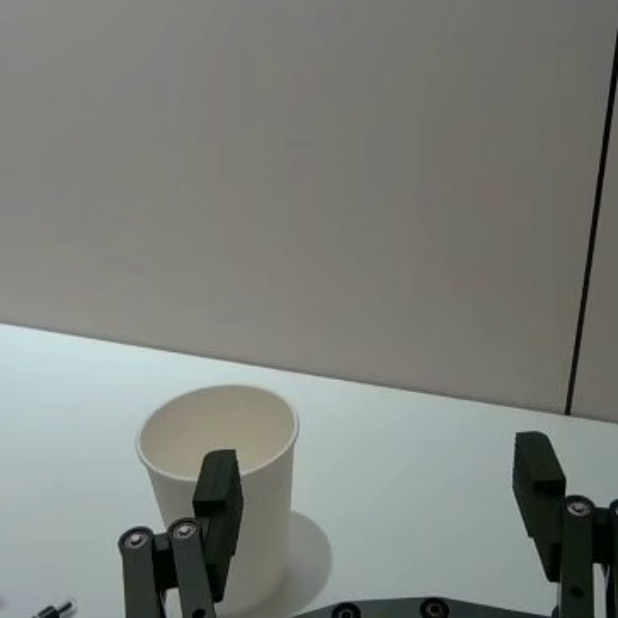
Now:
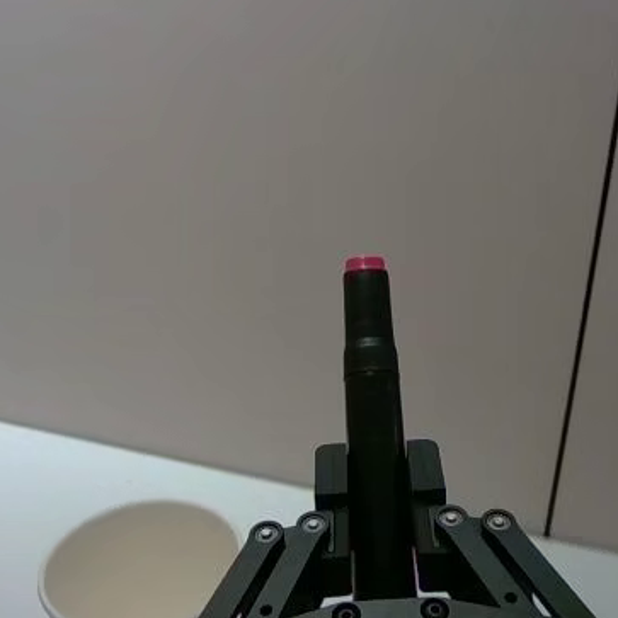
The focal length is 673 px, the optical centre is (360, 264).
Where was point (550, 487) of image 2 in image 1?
[570, 373]
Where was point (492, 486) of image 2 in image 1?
[518, 373]
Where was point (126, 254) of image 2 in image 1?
[183, 180]
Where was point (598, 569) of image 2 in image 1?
[610, 439]
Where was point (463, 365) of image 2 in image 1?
[489, 266]
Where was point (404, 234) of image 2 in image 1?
[431, 149]
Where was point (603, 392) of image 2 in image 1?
[615, 286]
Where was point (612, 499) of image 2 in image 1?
out of view
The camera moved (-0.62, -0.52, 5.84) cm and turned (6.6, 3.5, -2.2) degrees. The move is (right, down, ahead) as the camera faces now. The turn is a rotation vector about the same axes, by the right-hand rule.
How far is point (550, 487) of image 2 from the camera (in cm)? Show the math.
In image 1: (570, 373)
Lens distortion: small
Without the rotation = (570, 373) rotated by (-6.6, -3.5, 2.2) degrees = (525, 459)
Disparity in y = 459 − 487 = -28 px
Pixels from centre = 459 − 264 = 195 px
Depth = (focal length × move down − pixels from centre × move ahead) ÷ disparity = (673 × (-0.52) − 195 × 5.84) ÷ (-28) = (-349.96 − 1138.8) ÷ (-28) = -1488.76 ÷ (-28) = 53.2 cm
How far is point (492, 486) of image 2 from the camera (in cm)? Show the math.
In image 1: (518, 373)
Lens distortion: small
Without the rotation = (518, 373) rotated by (-6.6, -3.5, 2.2) degrees = (473, 458)
Disparity in y = 458 − 486 = -28 px
Pixels from centre = 458 − 264 = 194 px
Depth = (focal length × move down − pixels from centre × move ahead) ÷ disparity = (673 × (-0.52) − 194 × 5.84) ÷ (-28) = (-349.96 − 1132.96) ÷ (-28) = -1482.92 ÷ (-28) = 53.0 cm
